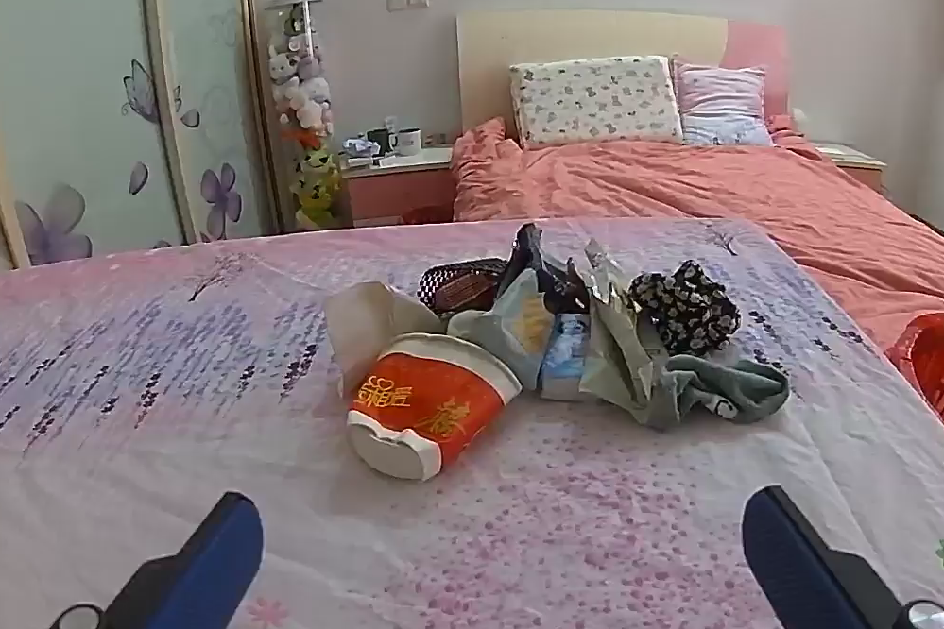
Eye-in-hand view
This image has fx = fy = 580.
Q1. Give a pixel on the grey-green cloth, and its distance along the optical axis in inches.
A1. [727, 390], 13.8 inches

